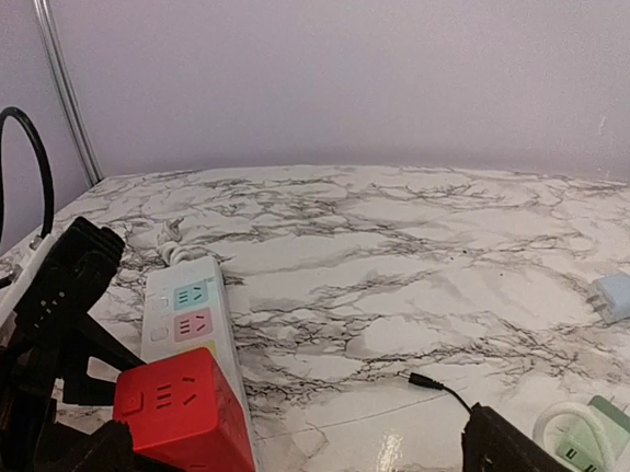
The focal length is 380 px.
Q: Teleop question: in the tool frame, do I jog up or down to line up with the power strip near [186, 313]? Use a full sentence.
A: To aim directly at the power strip near [186, 313], the end effector must shift, in its own frame, down.
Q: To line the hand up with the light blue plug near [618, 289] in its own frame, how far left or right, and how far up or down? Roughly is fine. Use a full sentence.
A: In the end effector's frame, pointing the fingers straight at the light blue plug near [618, 289] calls for a shift of 30cm to the right and 5cm down.
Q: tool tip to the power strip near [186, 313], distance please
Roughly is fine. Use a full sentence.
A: The straight-line distance between the gripper tips and the power strip near [186, 313] is 24cm.
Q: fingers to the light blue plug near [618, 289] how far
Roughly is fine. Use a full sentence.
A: The light blue plug near [618, 289] is located 33cm from the end effector's fingertips.
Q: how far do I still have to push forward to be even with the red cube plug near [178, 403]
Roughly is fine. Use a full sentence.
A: To be level with the red cube plug near [178, 403], the gripper must still advance 6cm.
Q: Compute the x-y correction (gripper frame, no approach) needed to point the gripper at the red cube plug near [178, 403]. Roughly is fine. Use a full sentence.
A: In the end effector's frame, pointing the fingers straight at the red cube plug near [178, 403] calls for a shift of 6cm to the left and 5cm down.
